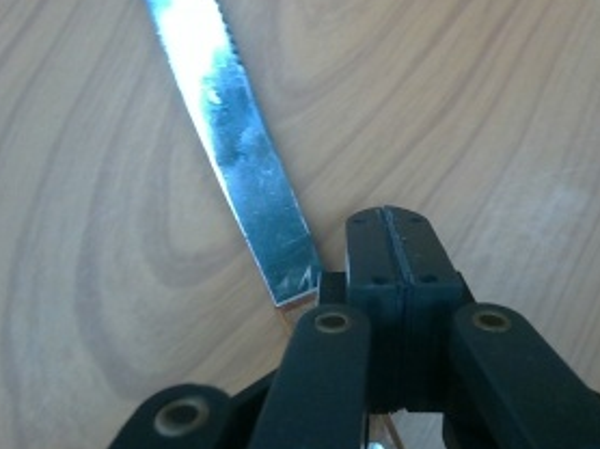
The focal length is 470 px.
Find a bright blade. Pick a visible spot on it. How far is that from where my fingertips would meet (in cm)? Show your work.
Where the fingertips would meet: pixel (385, 245), depth ≈ 11.4 cm
Bright blade: pixel (227, 128), depth ≈ 10.9 cm
Forward = object depth − fingertip depth = 10.9 − 11.4 = -0.5 cm
Right of the fingertips ≈ -3.7 cm
Down from the fingertips ≈ -2.7 cm
Total distance = √(forward² + right² + down²) = √((-0.5)² + (-3.7)² + (-2.7)²) = 4.6 cm
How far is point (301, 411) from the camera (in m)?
0.052
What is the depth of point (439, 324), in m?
0.076
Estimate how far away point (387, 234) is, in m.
0.089
